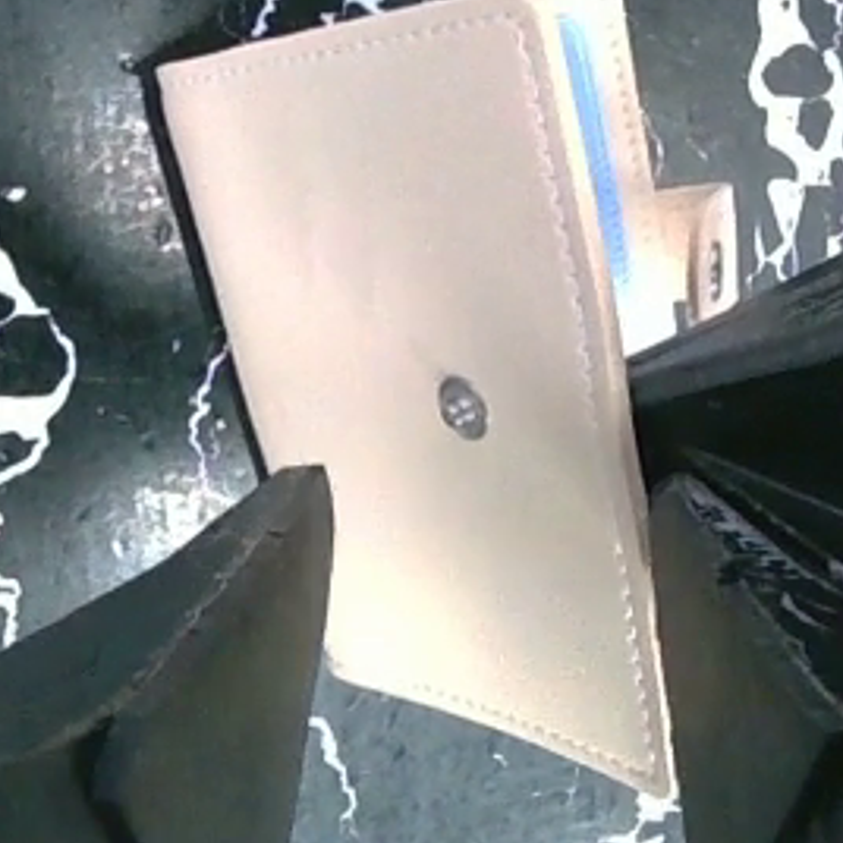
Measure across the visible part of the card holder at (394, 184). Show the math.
Physical size ≈ 10.3 cm
Edge pixels: (406, 12), (621, 778)
Size in the image = √((621 - 406)² + (778 - 12)²) = 796 px
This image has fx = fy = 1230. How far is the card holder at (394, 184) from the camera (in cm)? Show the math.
Depth = focal length · physical size / size in the image = 1230 · 10.3 / 796 = 15.9 cm
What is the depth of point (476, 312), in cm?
15.2
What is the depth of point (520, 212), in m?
0.141
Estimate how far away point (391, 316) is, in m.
0.164
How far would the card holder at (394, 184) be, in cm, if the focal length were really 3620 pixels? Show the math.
Depth = focal length · physical size / size in the image = 3620 · 10.3 / 796 = 46.8 cm
